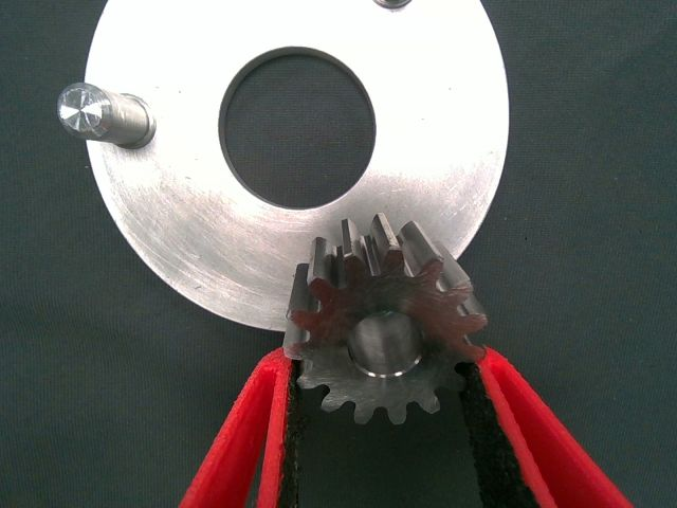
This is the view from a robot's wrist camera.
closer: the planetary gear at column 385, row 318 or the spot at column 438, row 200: The planetary gear at column 385, row 318.
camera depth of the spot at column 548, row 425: 7.0 centimeters.
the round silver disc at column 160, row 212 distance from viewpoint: 13.9 centimeters.
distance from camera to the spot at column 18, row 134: 13.7 centimeters.
